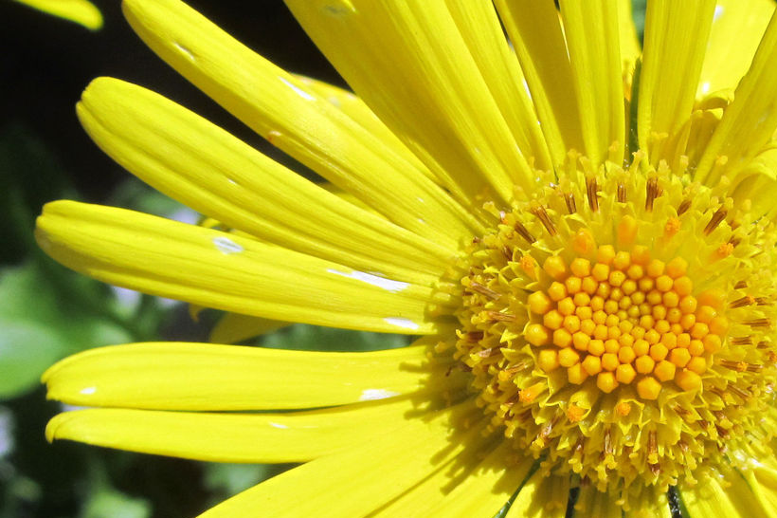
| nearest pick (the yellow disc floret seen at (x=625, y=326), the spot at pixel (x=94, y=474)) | the yellow disc floret seen at (x=625, y=326) |
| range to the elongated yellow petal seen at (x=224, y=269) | 0.078 metres |
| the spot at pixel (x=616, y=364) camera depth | 0.082 metres |
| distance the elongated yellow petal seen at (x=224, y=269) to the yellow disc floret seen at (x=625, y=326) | 0.021 metres |
